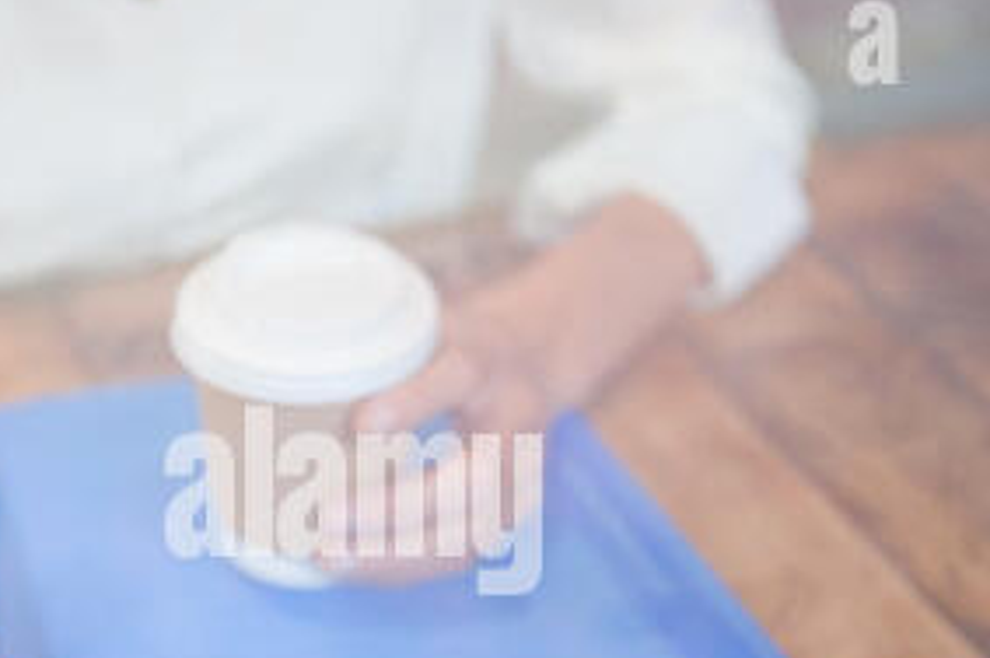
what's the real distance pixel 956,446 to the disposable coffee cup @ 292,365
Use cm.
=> 29.8 cm
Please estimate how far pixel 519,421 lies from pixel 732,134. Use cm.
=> 24.8 cm
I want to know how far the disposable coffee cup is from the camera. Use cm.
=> 61.4 cm
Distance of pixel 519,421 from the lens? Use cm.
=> 75.4 cm
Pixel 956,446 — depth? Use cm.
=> 77.3 cm
